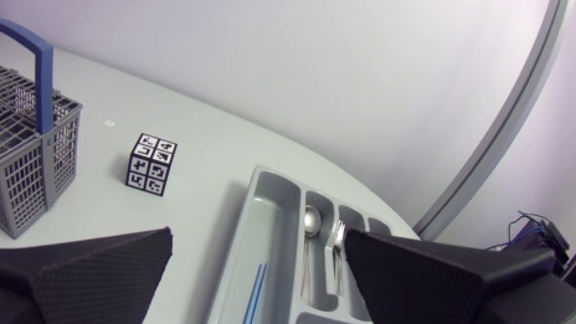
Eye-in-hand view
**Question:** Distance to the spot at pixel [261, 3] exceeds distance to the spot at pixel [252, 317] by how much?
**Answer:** approximately 31.4cm

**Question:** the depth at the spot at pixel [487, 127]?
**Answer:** approximately 78.4cm

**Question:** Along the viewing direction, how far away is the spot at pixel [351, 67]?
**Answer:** approximately 69.6cm

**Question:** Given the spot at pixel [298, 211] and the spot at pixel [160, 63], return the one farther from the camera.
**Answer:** the spot at pixel [160, 63]

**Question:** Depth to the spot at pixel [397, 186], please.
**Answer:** approximately 89.5cm

